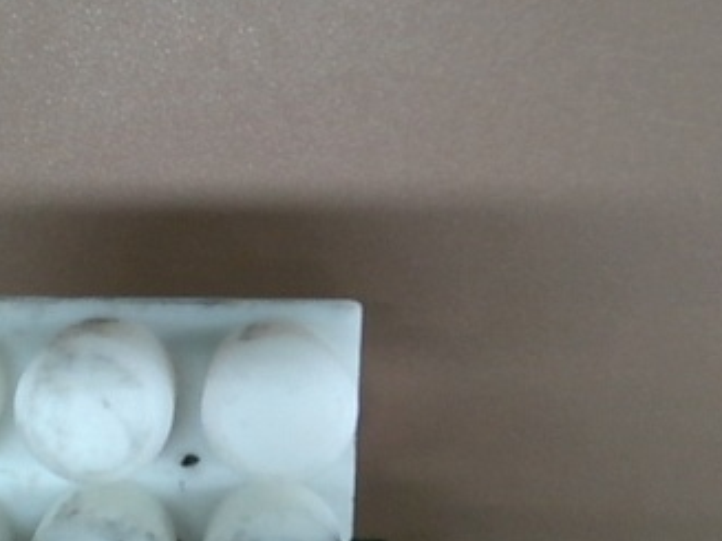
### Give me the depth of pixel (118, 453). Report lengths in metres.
I'd say 0.133 m.

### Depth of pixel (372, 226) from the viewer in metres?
Looks like 0.166 m.

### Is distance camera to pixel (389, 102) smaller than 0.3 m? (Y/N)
Y

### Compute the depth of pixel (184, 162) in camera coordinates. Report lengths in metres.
Approximately 0.158 m.

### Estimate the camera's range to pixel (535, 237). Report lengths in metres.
The camera is 0.171 m from pixel (535, 237).

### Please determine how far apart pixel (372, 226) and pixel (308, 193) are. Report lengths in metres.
roughly 0.014 m

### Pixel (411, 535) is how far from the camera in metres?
Around 0.175 m.

